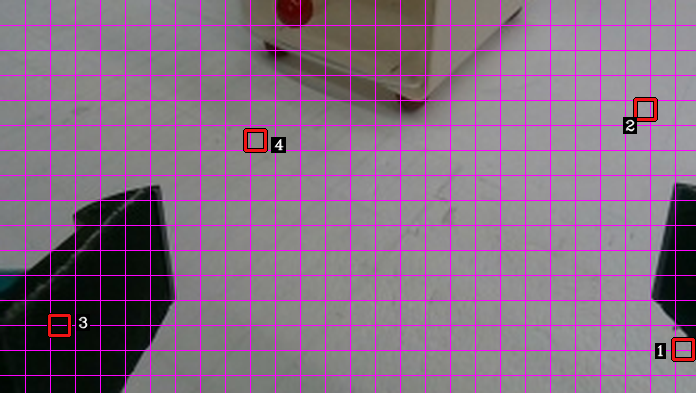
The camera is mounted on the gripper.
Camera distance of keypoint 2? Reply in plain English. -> About 0.265 metres from the camera.
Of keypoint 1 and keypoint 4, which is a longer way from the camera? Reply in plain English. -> Looks like keypoint 4.
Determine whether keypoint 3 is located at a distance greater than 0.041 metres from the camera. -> yes
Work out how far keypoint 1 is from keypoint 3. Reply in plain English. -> Close to 0.185 metres.
